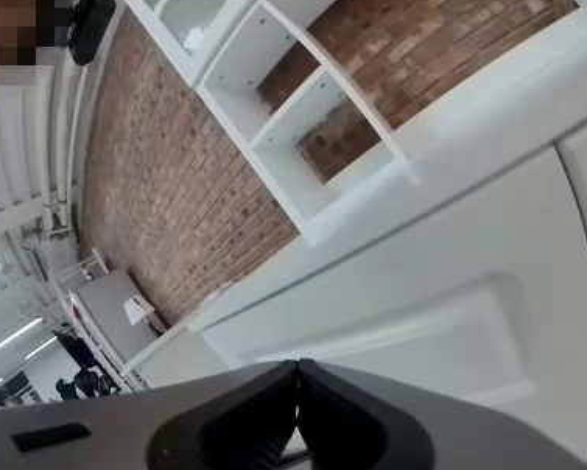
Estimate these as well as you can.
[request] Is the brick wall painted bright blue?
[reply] No, it isn't.
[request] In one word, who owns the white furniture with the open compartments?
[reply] Unknown
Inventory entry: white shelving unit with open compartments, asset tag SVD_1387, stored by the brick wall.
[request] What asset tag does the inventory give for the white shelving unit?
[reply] The asset tag listed for the white shelving unit is SVD_1387.
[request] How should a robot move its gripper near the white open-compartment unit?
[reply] It should move slowly and keep clear of the thin dividers so it doesn't knock or scratch them.
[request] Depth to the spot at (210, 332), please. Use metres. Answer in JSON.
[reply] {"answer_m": 0.273}
